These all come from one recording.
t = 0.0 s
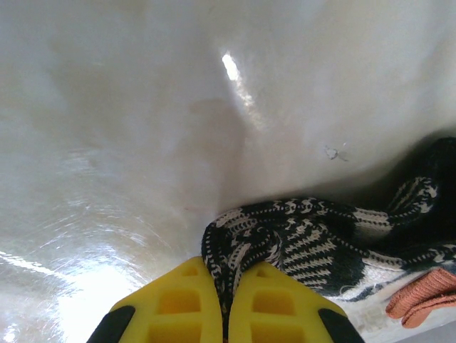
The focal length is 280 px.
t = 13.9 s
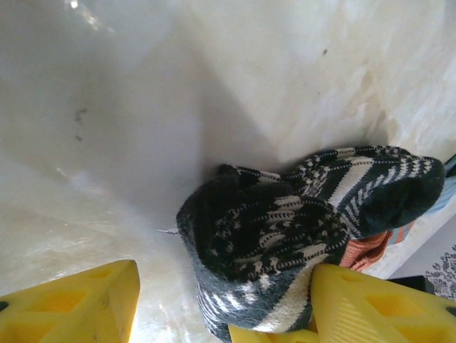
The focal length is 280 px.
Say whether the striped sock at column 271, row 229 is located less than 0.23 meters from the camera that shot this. Yes
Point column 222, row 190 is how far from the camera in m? 0.094 meters or so.
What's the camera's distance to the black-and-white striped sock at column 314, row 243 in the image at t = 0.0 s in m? Its depth is about 0.093 meters.
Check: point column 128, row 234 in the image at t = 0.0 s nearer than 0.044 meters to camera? No
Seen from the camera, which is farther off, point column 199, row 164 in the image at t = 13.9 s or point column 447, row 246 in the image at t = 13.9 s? Point column 447, row 246 in the image at t = 13.9 s is further away.
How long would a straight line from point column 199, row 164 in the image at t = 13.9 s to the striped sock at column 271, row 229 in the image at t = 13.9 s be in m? Just about 0.032 meters.
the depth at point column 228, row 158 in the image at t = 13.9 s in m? Depth: 0.100 meters.
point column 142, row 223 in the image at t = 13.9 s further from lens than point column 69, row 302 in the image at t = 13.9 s Yes
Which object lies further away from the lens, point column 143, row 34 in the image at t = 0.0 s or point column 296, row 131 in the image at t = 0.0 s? Probably point column 296, row 131 in the image at t = 0.0 s.
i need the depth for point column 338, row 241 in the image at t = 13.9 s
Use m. Roughly 0.089 meters.
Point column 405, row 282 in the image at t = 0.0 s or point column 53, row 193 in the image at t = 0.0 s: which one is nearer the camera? I'd say point column 53, row 193 in the image at t = 0.0 s.
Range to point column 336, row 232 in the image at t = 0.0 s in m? That's 0.092 meters.
